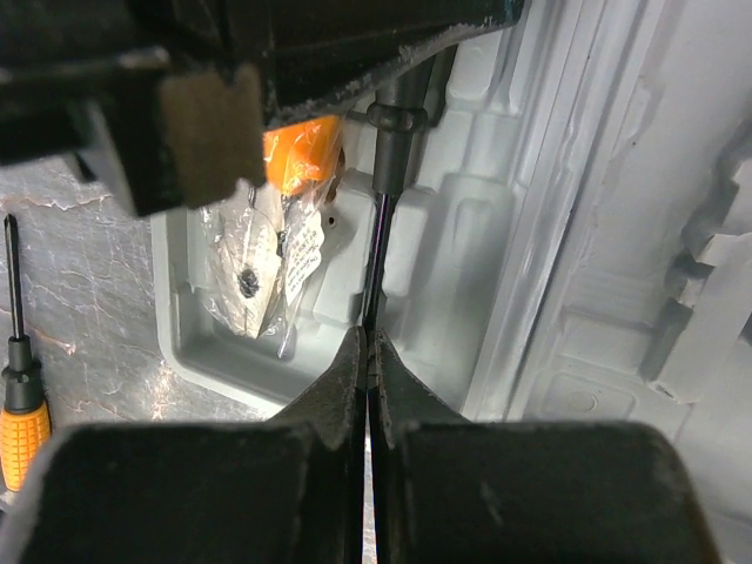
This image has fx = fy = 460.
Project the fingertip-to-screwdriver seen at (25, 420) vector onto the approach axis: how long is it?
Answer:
Approx. 0.8 inches.
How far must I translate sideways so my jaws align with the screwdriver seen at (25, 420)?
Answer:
Roughly 7.3 inches left.
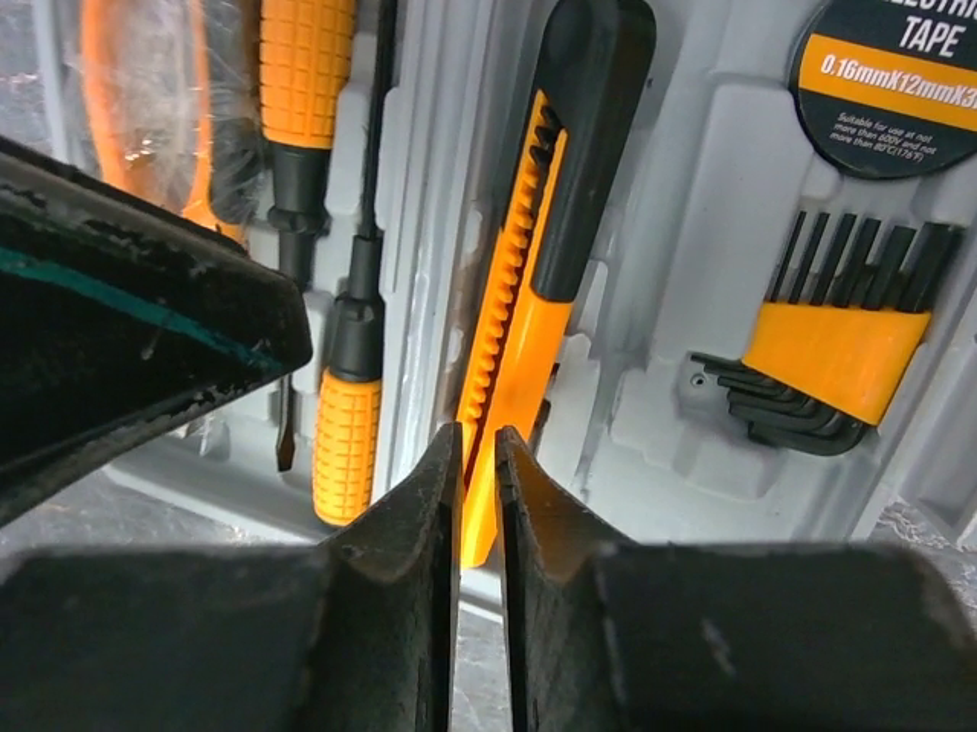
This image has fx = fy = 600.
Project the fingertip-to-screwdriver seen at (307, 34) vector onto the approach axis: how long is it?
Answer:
Approx. 3.0 inches.
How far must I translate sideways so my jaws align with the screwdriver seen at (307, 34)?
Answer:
Roughly 1.6 inches left.
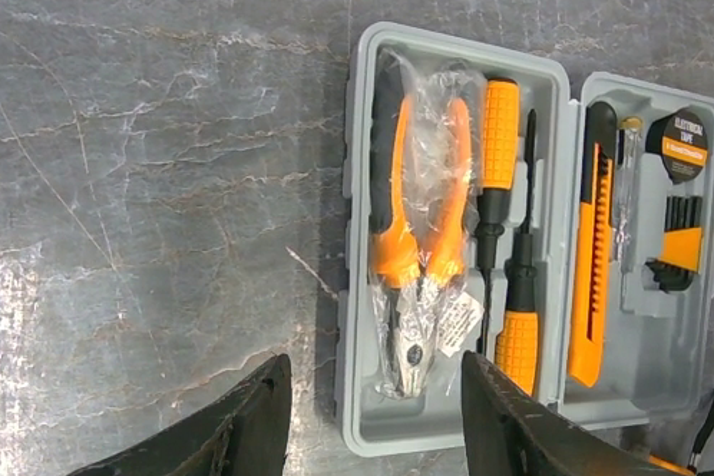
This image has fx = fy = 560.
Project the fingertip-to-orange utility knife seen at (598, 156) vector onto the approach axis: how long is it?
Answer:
Approx. 7.0 inches.
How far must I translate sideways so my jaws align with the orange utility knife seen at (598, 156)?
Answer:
Roughly 4.8 inches right.
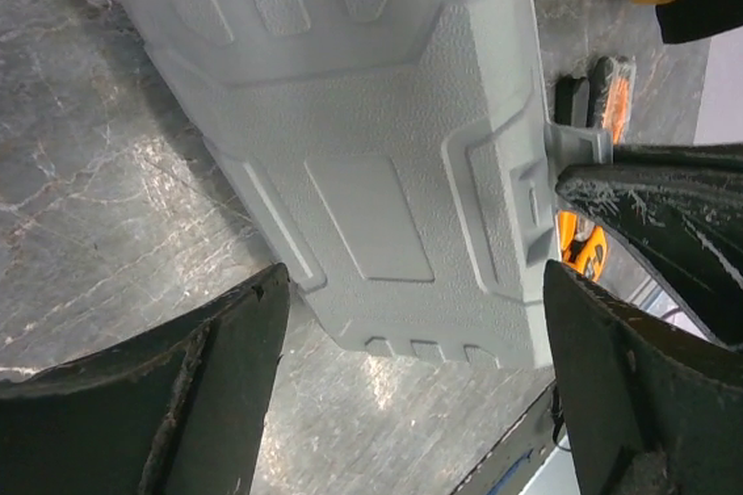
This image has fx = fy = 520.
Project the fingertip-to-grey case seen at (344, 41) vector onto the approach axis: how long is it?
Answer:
Approx. 1.6 inches.
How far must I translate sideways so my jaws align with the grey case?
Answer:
Roughly 0.7 inches left.
